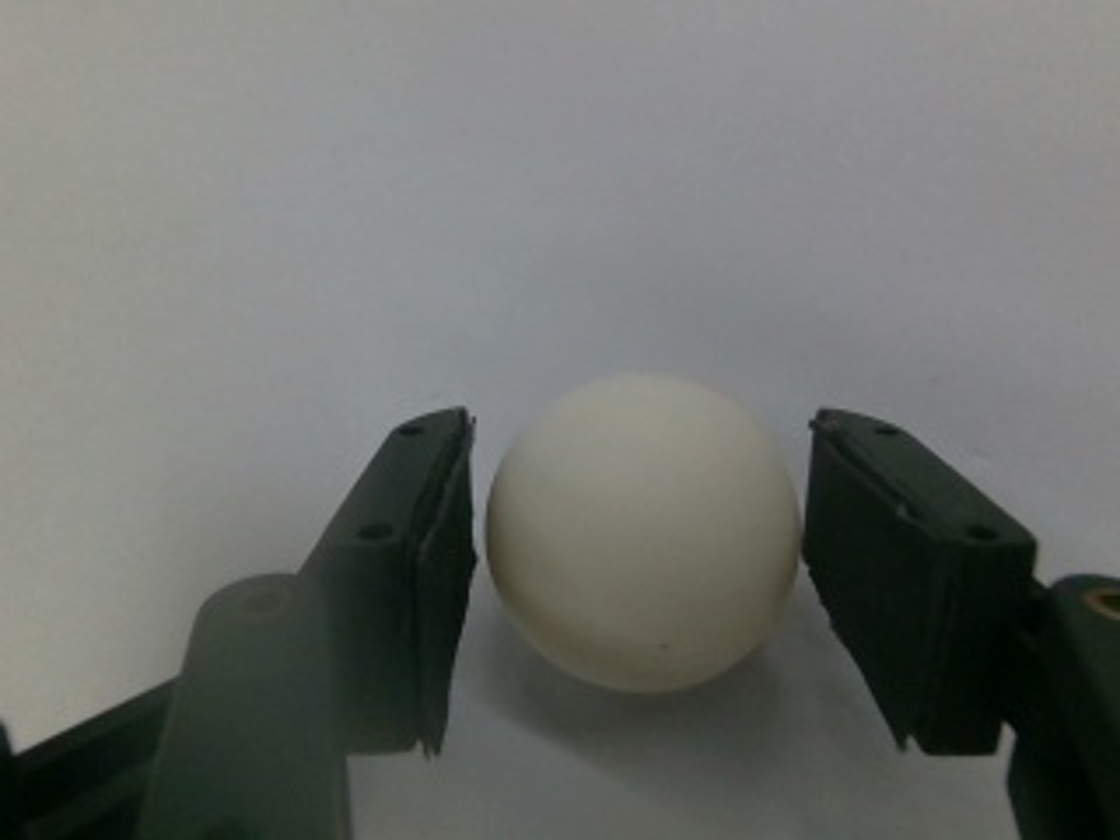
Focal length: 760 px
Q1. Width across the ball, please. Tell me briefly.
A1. About 1.3 inches, judging by the image.

